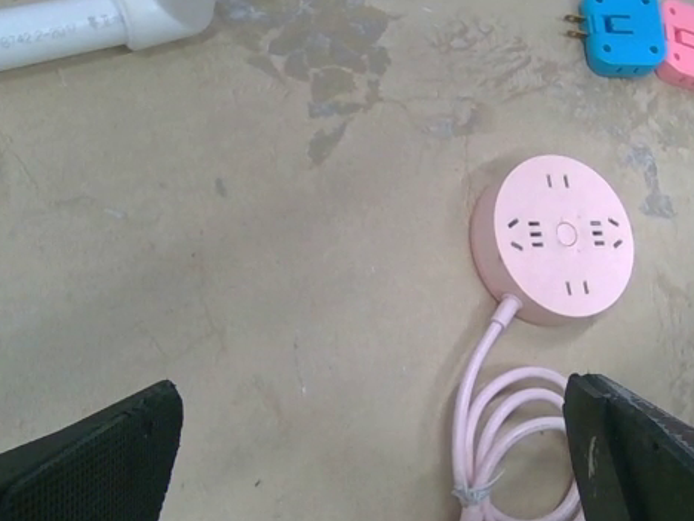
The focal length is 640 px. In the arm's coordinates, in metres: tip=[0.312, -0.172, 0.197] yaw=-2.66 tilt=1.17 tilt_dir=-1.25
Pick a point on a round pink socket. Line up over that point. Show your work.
Round pink socket: at (552, 235)
Spot straight below the gripper: (260, 433)
Offset right in the picture ~ 0.157 m
Offset up in the picture ~ 0.117 m
Picture right, in the arm's axes = (cos(yaw), sin(yaw)) = (cos(-2.66), sin(-2.66)) = (-0.886, -0.463)
Picture up, in the arm's axes = (-sin(yaw), cos(yaw)) = (0.463, -0.886)
Move = offset right * picture right + offset up * picture up = 0.157 * (-0.886, -0.463) + 0.117 * (0.463, -0.886) = (-0.085, -0.176) m
Target = tip + move = (0.312, -0.172) + (-0.085, -0.176) = (0.227, -0.348) m
Distance to move = sqrt((-0.085)**2 + (-0.176)**2) = 0.195 m
Lined up before the move (within 0.02 m)? 0.195 >= 0.02, so no
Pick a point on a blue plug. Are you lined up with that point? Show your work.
Blue plug: at (622, 24)
Spot straight below the gripper: (260, 433)
Offset right in the picture ~ 0.228 m
Offset up in the picture ~ 0.288 m
Picture right, in the arm's axes = (cos(yaw), sin(yaw)) = (cos(-2.66), sin(-2.66)) = (-0.886, -0.463)
Picture up, in the arm's axes = (-sin(yaw), cos(yaw)) = (0.463, -0.886)
Move = offset right * picture right + offset up * picture up = 0.228 * (-0.886, -0.463) + 0.288 * (0.463, -0.886) = (-0.069, -0.361) m
Target = tip + move = (0.312, -0.172) + (-0.069, -0.361) = (0.243, -0.533) m
Distance to move = sqrt((-0.069)**2 + (-0.361)**2) = 0.368 m
Lined up (within 0.02 m)? 0.368 >= 0.02, so no
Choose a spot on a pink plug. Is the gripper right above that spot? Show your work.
Pink plug: at (691, 67)
Spot straight below the gripper: (260, 433)
Offset right in the picture ~ 0.297 m
Offset up in the picture ~ 0.276 m
Picture right, in the arm's axes = (cos(yaw), sin(yaw)) = (cos(-2.66), sin(-2.66)) = (-0.886, -0.463)
Picture up, in the arm's axes = (-sin(yaw), cos(yaw)) = (0.463, -0.886)
Move = offset right * picture right + offset up * picture up = 0.297 * (-0.886, -0.463) + 0.276 * (0.463, -0.886) = (-0.135, -0.382) m
Target = tip + move = (0.312, -0.172) + (-0.135, -0.382) = (0.177, -0.554) m
Distance to move = sqrt((-0.135)**2 + (-0.382)**2) = 0.405 m
Lined up (within 0.02 m)? 0.405 >= 0.02, so no
